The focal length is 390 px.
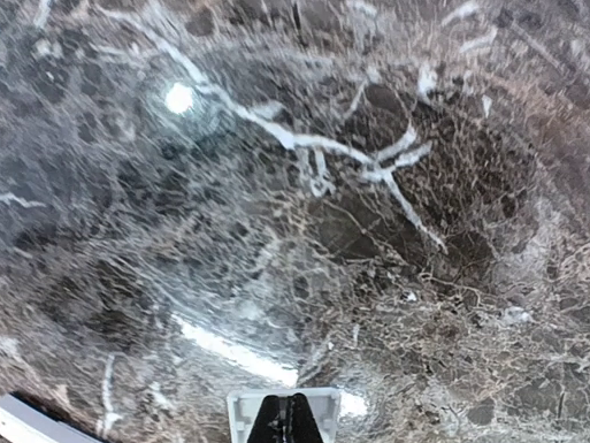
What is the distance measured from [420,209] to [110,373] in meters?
0.194

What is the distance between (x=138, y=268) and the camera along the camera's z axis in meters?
0.195

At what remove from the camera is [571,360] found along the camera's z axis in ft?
0.545

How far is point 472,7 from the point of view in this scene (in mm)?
159

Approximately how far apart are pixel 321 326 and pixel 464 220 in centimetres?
8.3

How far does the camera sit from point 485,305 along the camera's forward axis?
6.74 inches

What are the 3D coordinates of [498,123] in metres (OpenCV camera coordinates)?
(0.095, -0.045, 0.163)

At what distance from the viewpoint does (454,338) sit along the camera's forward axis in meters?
0.175

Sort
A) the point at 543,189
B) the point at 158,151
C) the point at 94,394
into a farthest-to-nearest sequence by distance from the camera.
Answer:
1. the point at 94,394
2. the point at 158,151
3. the point at 543,189

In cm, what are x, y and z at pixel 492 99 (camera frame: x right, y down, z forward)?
(9.3, -5.6, 16.3)

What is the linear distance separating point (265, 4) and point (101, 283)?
172 millimetres

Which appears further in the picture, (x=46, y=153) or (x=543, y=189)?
(x=46, y=153)

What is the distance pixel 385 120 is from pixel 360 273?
71mm

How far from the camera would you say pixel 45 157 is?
0.655 feet

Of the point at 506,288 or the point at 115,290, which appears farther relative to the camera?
the point at 115,290

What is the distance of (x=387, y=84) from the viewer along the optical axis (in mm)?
170

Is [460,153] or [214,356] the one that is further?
[214,356]

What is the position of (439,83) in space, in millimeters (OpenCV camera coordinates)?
(67, -63, 166)

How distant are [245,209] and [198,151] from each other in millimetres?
37

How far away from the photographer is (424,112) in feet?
0.552

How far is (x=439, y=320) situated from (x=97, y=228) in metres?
0.184

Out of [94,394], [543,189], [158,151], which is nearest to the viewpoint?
[543,189]

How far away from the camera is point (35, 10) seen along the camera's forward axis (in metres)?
0.194
